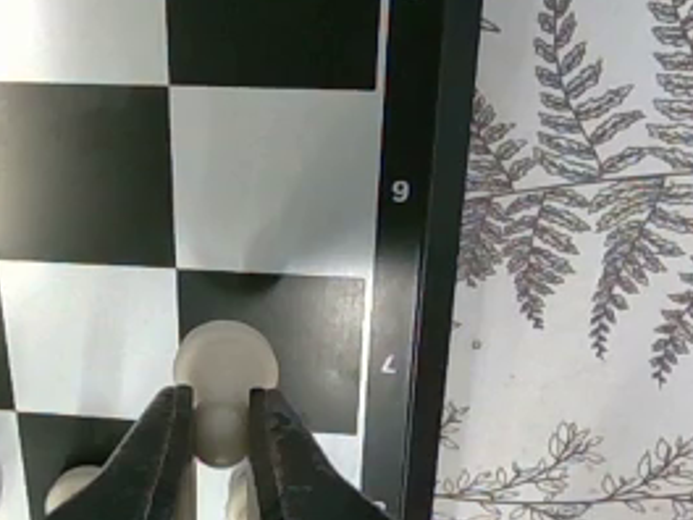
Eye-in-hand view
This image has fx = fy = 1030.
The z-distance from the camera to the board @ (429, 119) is 6.3 inches.
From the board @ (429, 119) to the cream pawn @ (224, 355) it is 1.9 inches.
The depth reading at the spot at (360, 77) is 6.2 inches.
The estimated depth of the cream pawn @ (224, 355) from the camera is 6.0 inches.
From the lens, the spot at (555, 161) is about 7.0 inches away.
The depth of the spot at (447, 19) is 6.0 inches.
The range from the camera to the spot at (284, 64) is 6.1 inches.
